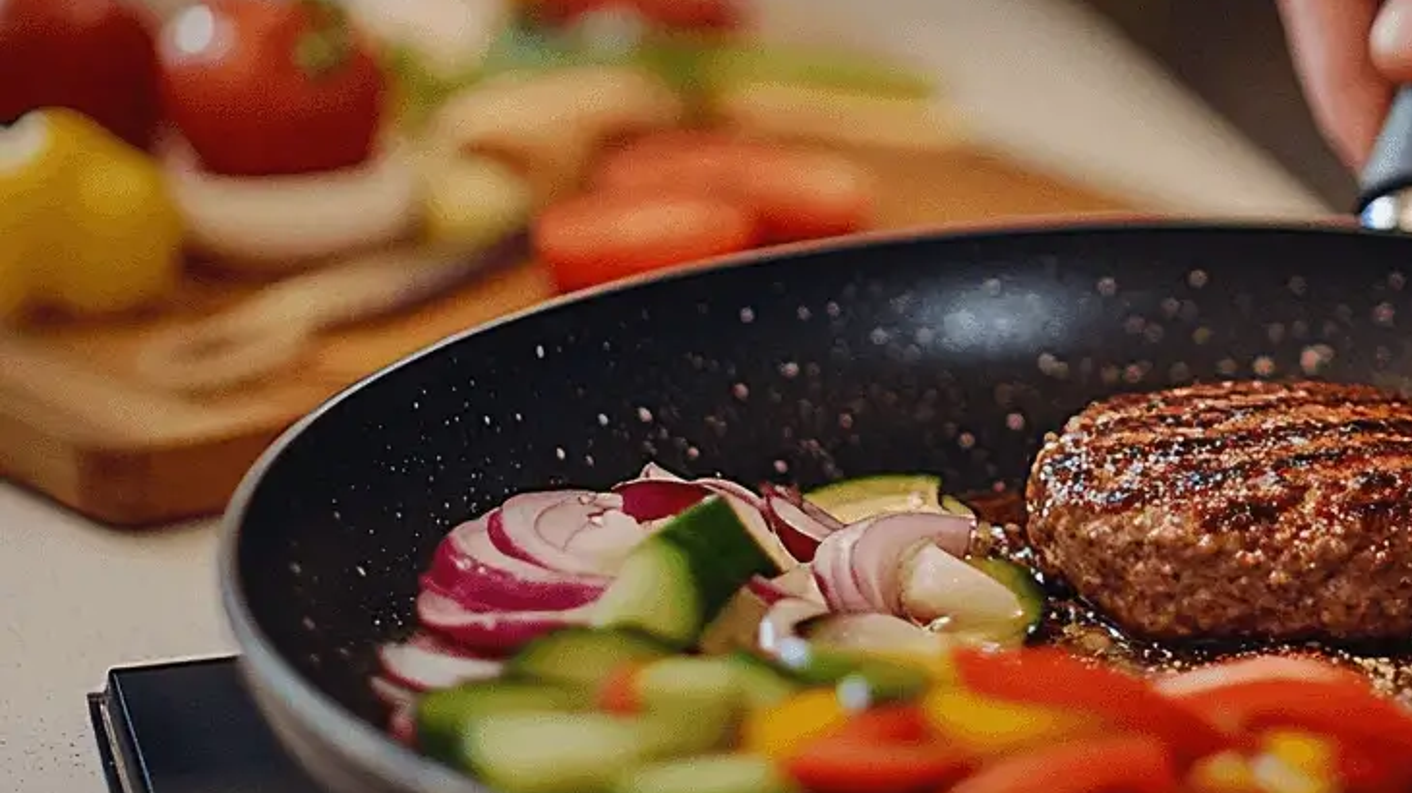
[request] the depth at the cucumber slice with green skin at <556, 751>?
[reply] About 68.6 centimetres
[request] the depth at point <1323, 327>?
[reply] About 92.1 centimetres
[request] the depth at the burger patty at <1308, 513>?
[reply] About 82.3 centimetres
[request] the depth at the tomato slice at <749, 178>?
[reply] About 110.2 centimetres
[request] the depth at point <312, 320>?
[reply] About 102.6 centimetres
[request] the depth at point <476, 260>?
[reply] About 107.5 centimetres
